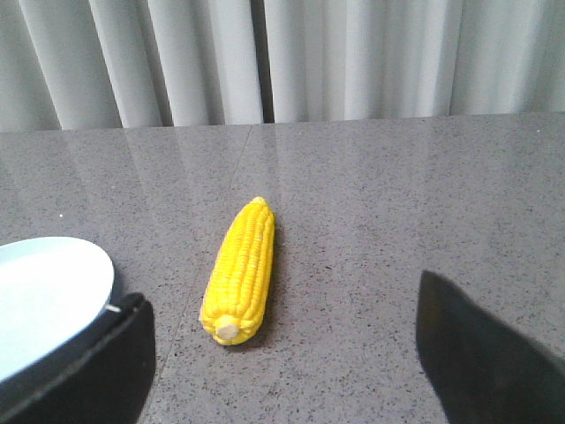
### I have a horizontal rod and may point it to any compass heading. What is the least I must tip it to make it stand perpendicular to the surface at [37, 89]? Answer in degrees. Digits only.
1

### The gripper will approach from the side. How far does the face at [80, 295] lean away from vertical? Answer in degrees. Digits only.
85

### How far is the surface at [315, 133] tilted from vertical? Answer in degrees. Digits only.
90

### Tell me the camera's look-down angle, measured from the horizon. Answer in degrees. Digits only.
33

